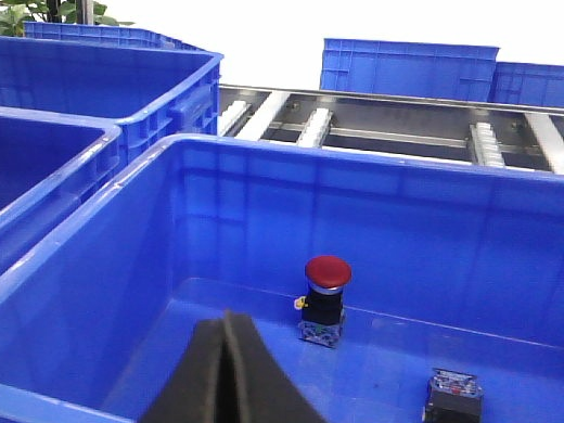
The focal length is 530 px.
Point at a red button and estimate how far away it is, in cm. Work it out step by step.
Location: (327, 271)
Endpoints: (305, 271), (350, 271)
Apparent span = 350 - 305 = 45 px
Real span ≈ 3.6 cm
Depth = focal length × real span / apparent span = 530 × 3.6 / 45 = 42.4 cm
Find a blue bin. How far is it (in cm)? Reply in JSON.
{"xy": [47, 369], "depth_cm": 32.3}
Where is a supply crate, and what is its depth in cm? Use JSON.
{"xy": [427, 71], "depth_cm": 104.9}
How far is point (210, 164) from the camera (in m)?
0.469
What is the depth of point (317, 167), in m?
0.438
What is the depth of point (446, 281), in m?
0.451
